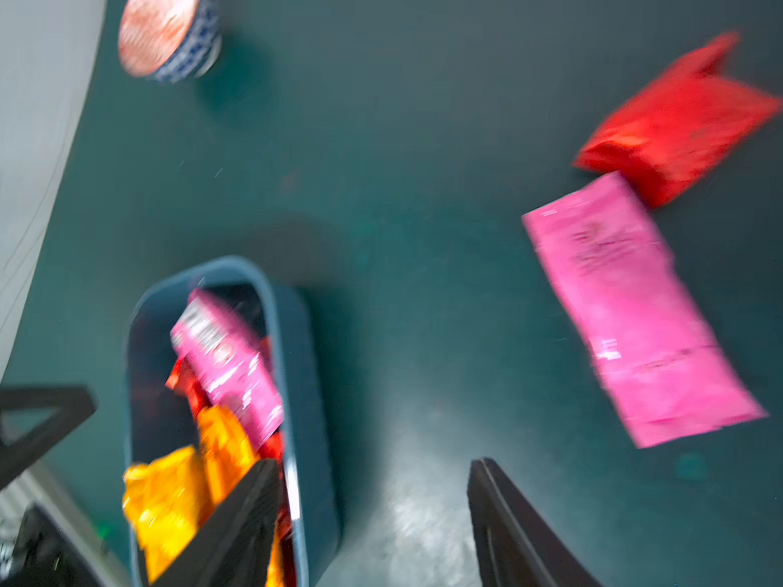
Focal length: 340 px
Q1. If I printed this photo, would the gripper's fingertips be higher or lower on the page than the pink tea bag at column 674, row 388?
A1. The gripper's fingertips are lower in the photo.

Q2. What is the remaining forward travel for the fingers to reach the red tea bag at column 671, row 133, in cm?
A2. Roughly 14.0 cm.

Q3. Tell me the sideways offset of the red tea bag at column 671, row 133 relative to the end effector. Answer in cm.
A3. Roughly 17.1 cm right for the red tea bag at column 671, row 133.

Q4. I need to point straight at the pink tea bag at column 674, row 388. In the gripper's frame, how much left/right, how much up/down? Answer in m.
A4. To line the gripper up with the pink tea bag at column 674, row 388 in its own frame, it should move 0.164 m right and 0.029 m down.

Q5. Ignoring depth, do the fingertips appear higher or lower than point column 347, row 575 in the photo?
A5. The fingertips are higher in the photo.

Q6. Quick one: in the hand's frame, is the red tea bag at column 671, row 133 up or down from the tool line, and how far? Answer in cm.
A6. In the tool frame, the vertical correction needed to align with the red tea bag at column 671, row 133 is 8.1 cm up.

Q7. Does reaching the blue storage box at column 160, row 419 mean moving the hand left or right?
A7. Looks like left.

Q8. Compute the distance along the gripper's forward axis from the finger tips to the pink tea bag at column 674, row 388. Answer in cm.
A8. The pink tea bag at column 674, row 388: 7.4 cm.

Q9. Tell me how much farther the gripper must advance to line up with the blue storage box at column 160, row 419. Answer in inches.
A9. The blue storage box at column 160, row 419: 6.3 in.

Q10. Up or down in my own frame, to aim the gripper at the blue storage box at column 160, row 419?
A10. In the gripper's frame, pointing straight at the blue storage box at column 160, row 419 requires the gripper to move down.

